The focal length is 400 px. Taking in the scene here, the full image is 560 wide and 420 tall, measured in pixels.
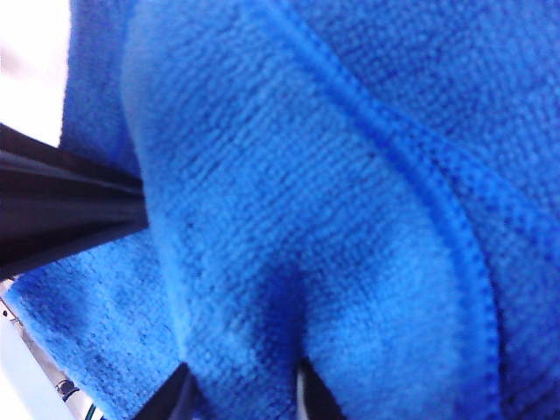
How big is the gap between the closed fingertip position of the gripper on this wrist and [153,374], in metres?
0.057

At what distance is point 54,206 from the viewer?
0.102m

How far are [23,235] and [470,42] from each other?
114mm

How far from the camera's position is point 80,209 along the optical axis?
10.5cm

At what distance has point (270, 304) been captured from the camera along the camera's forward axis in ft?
0.297

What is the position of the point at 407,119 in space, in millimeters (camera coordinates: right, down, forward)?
(23, -17, 75)

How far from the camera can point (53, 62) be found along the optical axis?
12.9 centimetres

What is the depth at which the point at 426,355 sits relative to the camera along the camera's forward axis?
81mm

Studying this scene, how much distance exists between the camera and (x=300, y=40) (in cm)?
7.8

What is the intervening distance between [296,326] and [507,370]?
4.3 centimetres

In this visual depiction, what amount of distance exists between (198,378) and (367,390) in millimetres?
40

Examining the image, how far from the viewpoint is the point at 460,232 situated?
0.242ft

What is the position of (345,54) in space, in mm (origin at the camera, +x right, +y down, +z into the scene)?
(12, -30, 77)

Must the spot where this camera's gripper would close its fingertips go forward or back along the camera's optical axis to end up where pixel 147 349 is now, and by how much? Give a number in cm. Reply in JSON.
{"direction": "forward", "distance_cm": 3.7}

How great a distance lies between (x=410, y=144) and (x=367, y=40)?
2.1cm

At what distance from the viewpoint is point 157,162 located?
0.304ft

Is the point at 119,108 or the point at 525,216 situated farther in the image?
the point at 119,108

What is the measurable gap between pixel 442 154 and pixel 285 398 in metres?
0.065

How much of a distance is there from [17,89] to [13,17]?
0.98 inches

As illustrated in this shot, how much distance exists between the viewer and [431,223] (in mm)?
76

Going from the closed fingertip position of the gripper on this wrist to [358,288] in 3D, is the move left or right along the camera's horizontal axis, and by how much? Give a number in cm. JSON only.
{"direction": "right", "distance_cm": 2.5}

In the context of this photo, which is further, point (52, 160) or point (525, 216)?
point (52, 160)

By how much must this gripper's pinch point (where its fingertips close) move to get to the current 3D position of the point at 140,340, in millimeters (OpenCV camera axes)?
(-40, 7, 38)

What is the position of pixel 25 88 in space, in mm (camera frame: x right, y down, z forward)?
(-92, -43, 142)

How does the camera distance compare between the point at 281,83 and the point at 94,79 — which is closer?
the point at 281,83
